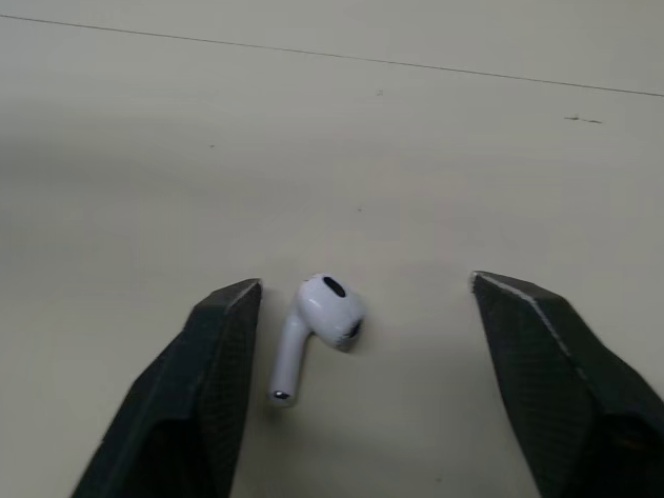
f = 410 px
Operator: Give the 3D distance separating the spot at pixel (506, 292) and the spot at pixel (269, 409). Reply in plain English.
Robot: Just about 5.6 cm.
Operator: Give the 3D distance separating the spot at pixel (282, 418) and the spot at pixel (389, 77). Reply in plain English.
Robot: Just about 13.2 cm.
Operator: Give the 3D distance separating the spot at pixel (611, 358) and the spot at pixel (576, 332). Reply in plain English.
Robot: Just about 0.6 cm.
